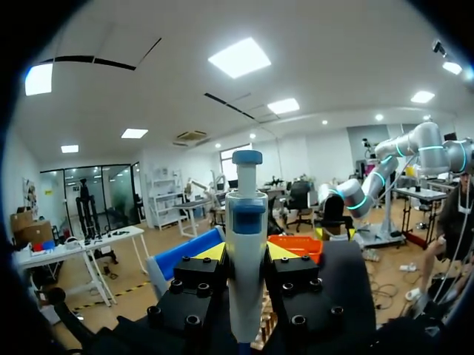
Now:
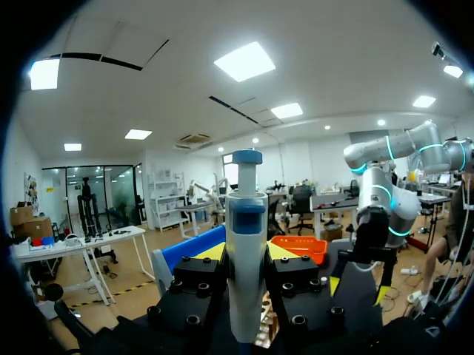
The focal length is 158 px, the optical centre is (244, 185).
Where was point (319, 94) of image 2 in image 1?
[316, 89]
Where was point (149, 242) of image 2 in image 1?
[149, 242]
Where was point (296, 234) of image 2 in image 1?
[294, 230]
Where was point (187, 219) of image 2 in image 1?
[186, 216]
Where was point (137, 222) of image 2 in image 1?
[136, 221]
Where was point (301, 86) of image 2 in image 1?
[297, 82]
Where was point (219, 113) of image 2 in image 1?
[215, 110]
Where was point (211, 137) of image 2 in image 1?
[208, 133]
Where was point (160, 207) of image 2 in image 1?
[158, 205]
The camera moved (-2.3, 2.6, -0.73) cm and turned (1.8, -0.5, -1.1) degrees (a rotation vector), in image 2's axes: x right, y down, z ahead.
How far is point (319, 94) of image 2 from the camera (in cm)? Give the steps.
Match in image 1: (316, 89)
Lens distortion: too large to triangulate
Depth by eye ≈ 232.3 cm
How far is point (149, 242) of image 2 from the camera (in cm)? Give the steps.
Match in image 1: (149, 242)
Lens distortion: too large to triangulate
Depth by eye ≈ 303.6 cm
